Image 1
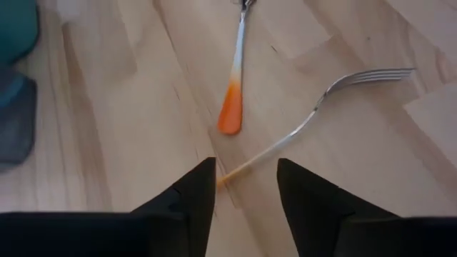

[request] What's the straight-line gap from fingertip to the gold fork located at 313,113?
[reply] about 3.8 inches
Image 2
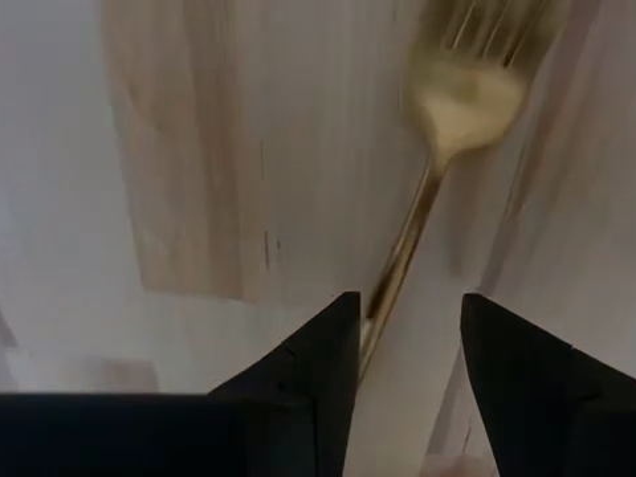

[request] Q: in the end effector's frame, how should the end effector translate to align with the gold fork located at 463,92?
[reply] right 0.3 inches, up 2.1 inches
